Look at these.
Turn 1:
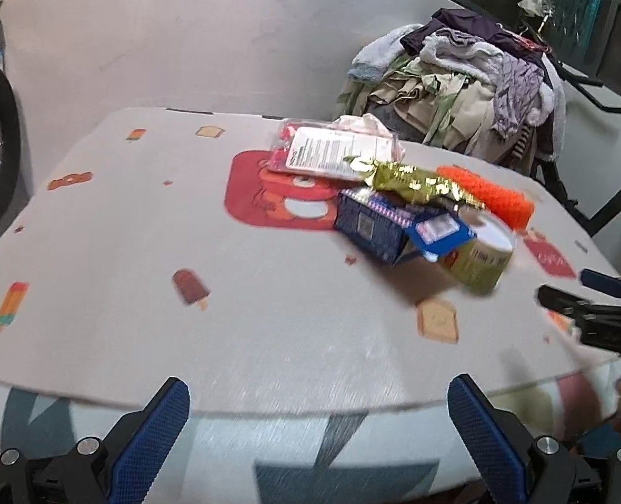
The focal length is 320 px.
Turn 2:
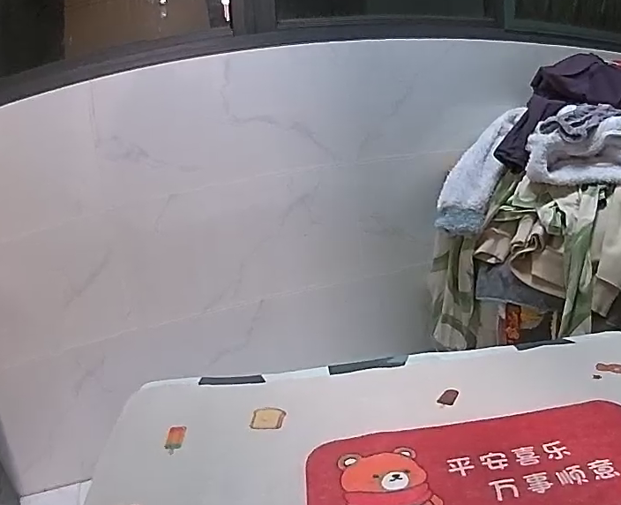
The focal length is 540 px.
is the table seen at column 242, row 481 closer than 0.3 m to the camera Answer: nope
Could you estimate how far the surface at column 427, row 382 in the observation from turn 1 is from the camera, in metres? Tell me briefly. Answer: Looks like 0.208 m.
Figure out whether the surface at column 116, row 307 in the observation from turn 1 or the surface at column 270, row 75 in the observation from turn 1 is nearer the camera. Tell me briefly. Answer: I'd say the surface at column 116, row 307 in the observation from turn 1.
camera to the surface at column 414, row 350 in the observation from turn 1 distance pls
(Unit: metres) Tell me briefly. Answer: It's about 0.229 m away.
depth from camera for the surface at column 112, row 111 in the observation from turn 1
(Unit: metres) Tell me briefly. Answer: 0.913 m.
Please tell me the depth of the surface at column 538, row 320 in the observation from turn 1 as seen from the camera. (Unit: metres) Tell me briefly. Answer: Around 0.282 m.
